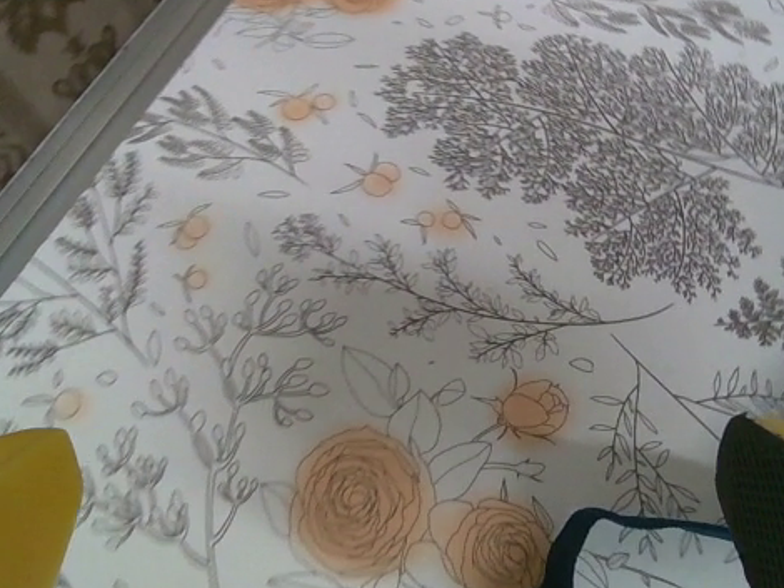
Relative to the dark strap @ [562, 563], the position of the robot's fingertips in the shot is higher.
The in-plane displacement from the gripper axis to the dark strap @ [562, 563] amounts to 44 mm right and 85 mm down.
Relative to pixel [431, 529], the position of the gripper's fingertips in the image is higher.
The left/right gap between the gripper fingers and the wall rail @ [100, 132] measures 119 mm left.
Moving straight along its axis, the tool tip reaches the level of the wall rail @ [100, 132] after 180 mm.
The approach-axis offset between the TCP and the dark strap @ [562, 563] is 44 mm.
